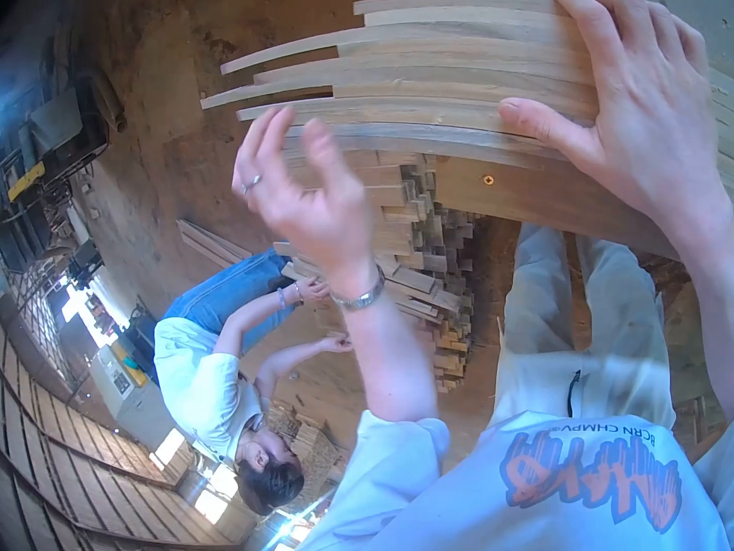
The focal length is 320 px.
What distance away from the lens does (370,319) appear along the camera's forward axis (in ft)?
0.915

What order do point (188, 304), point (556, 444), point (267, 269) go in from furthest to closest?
point (267, 269), point (188, 304), point (556, 444)

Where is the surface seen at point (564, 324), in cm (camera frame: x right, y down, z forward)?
(39.5, 9.9, 54.4)

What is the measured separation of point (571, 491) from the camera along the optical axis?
15.4cm

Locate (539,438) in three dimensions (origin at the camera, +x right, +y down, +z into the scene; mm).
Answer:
(155, 152, 232)

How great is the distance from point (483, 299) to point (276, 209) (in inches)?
48.11

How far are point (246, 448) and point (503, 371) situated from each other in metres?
0.681

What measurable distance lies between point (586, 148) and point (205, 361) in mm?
879

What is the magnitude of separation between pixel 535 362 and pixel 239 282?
3.072 feet

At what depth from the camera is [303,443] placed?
10.252 feet

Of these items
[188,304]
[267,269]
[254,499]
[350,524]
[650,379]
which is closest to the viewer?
[350,524]

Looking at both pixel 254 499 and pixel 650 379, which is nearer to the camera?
pixel 650 379

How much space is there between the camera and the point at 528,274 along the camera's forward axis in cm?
65.8

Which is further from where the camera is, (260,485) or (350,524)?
(260,485)

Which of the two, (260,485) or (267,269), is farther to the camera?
(267,269)

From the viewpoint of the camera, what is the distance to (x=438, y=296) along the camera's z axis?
0.756 metres

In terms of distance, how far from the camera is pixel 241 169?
0.717ft

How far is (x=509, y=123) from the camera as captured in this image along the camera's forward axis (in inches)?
6.62

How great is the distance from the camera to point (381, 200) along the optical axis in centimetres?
70.8

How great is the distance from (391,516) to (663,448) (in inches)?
10.31

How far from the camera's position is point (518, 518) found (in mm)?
155

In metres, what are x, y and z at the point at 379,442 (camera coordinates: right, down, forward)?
(0.008, 0.162, 0.279)

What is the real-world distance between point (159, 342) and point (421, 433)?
892mm
